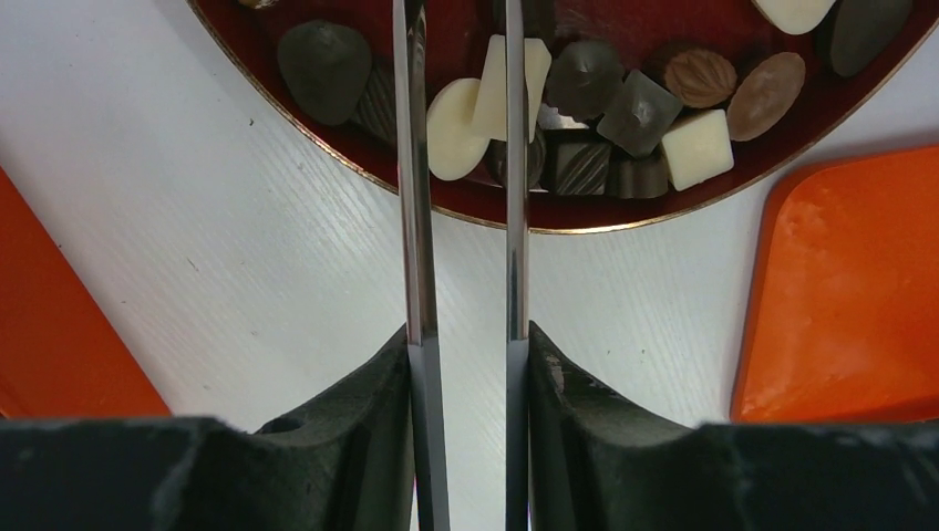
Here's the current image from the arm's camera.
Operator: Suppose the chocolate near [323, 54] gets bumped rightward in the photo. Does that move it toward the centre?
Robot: yes
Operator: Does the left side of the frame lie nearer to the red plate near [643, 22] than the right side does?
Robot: no
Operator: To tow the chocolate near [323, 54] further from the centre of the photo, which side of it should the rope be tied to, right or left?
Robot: left
